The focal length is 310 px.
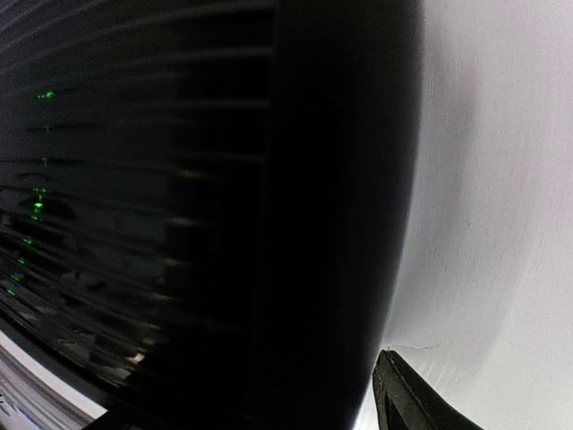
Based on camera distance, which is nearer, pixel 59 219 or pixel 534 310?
pixel 534 310

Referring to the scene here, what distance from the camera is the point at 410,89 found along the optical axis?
0.078m

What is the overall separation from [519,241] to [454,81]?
5.5 cm

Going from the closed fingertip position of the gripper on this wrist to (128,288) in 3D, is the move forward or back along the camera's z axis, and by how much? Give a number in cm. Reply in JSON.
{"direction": "forward", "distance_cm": 2.8}

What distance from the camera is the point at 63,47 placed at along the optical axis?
0.352ft

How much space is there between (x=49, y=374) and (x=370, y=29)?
307 mm

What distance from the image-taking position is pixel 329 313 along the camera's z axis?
98 millimetres

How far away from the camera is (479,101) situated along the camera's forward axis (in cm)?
7.4

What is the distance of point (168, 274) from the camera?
0.113m

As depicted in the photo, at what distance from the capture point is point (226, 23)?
0.284ft

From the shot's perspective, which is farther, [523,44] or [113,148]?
[113,148]

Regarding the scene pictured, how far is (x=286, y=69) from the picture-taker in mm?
85

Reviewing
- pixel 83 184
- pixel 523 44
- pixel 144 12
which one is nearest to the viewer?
pixel 523 44

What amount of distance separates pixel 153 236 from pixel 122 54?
2.93 inches

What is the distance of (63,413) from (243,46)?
316 mm

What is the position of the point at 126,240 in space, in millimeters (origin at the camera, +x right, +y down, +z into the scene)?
(-63, 10, 116)

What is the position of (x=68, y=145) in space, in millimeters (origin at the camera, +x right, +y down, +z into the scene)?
(-98, -32, 117)

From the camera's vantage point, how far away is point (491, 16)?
66mm

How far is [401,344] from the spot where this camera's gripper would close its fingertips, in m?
0.044

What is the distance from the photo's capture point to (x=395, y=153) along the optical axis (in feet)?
0.272

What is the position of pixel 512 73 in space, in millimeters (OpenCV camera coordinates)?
(71, -43, 68)

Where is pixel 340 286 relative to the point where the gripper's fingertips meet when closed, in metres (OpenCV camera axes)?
(0.020, -0.030, 0.002)

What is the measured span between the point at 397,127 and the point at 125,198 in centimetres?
10.1

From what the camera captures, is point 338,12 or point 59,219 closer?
point 338,12

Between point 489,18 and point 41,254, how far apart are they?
230 millimetres

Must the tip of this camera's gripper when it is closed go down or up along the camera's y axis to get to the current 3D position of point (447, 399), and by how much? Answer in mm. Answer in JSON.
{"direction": "down", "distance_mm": 22}

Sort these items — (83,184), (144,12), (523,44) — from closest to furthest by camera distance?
(523,44) → (144,12) → (83,184)
